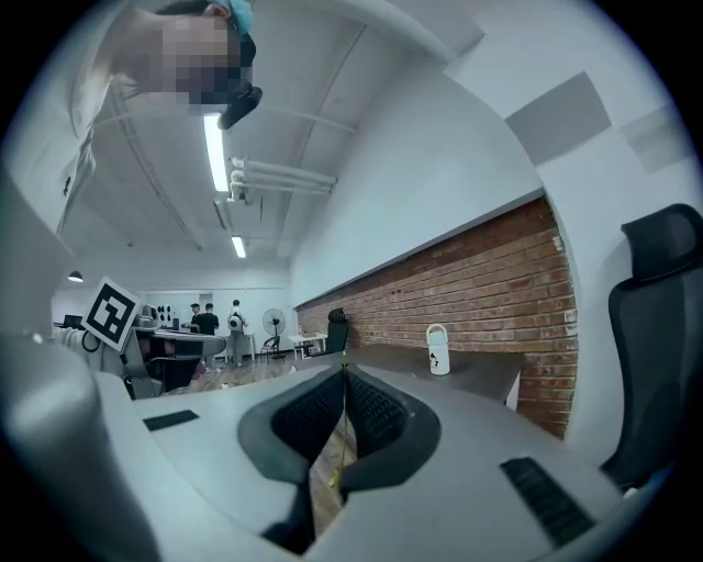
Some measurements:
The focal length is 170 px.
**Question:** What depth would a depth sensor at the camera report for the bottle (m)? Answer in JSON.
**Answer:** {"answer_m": 0.63}

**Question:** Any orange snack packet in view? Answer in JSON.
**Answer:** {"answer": false}

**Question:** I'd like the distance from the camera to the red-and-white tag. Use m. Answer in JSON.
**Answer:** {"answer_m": null}

